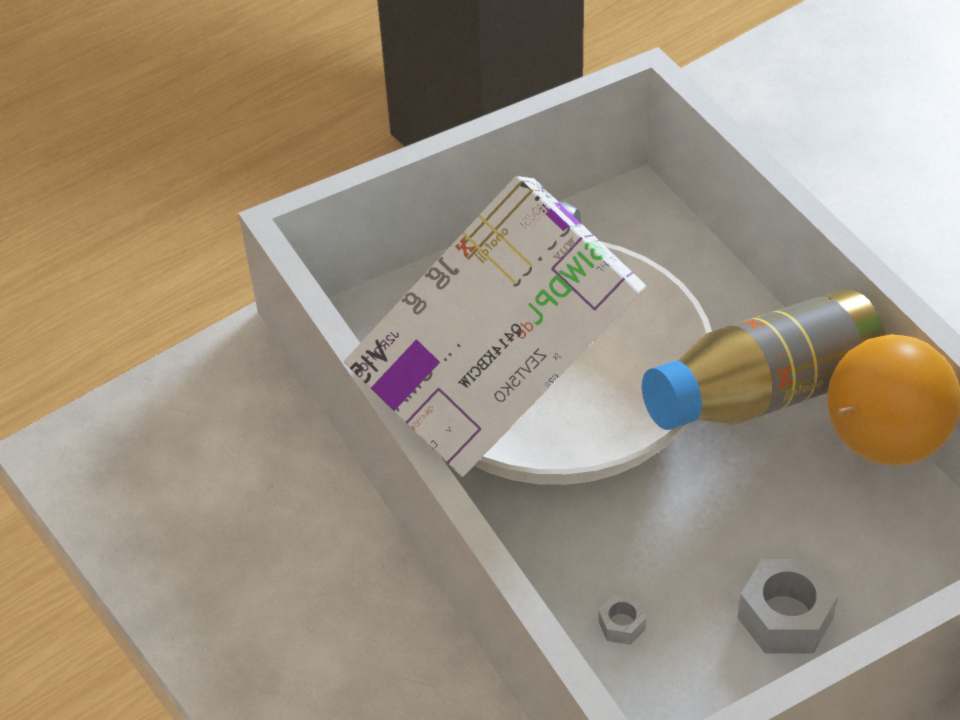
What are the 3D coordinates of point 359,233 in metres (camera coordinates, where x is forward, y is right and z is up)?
(0.913, -0.065, 0.068)

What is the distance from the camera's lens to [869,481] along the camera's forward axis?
83.6 centimetres

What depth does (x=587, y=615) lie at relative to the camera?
0.790m

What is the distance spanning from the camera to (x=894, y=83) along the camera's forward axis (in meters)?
1.043

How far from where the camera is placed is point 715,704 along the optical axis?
29.77 inches

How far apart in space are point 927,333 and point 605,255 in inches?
6.59

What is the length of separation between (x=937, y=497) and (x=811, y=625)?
0.378 ft

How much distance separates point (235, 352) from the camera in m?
0.913

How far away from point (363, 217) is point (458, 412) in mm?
191

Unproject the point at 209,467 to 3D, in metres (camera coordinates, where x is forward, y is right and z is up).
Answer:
(0.861, -0.138, -0.055)

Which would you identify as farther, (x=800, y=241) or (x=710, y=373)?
(x=800, y=241)

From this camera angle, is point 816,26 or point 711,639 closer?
point 711,639

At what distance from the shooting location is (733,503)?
830mm

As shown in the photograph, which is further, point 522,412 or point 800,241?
point 800,241

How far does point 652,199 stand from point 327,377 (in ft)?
0.797

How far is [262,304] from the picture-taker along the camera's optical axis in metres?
0.913

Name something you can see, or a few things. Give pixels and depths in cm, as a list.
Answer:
- bottle (760,362): 78.4 cm

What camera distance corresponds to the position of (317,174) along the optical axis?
87.47 inches
